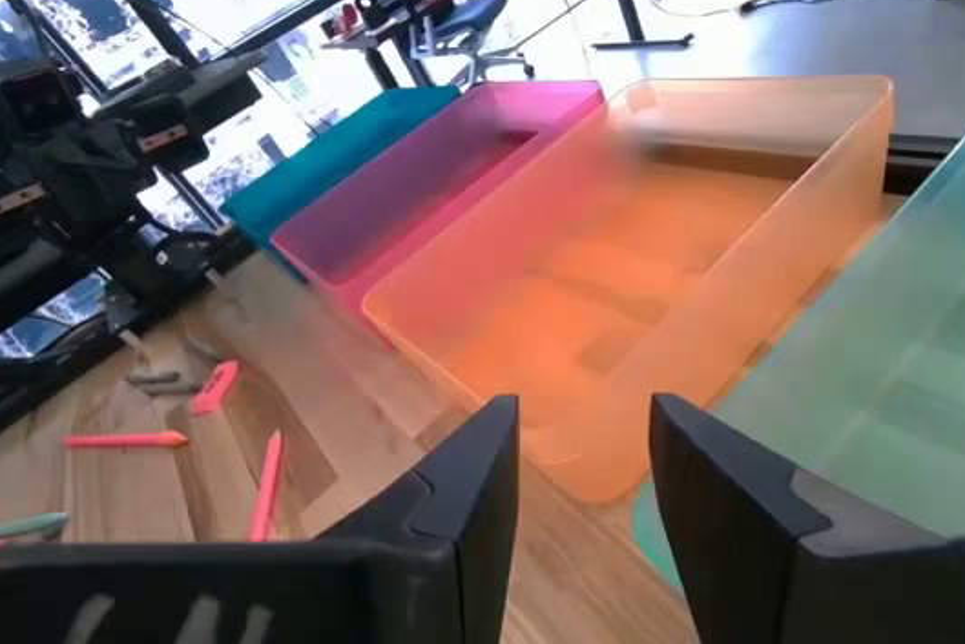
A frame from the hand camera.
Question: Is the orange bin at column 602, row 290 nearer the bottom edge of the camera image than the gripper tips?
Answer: No.

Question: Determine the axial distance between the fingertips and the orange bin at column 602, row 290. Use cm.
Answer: 25.6 cm.

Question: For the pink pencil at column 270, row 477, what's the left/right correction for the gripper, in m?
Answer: 0.176 m to the left.

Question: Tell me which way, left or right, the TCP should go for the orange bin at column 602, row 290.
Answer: Right.

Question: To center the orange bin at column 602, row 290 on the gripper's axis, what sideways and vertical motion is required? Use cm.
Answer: 3.1 cm to the right / 5.9 cm down.

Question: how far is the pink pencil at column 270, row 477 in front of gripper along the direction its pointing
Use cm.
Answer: 21.1 cm.

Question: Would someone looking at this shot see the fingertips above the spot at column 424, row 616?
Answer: Yes.

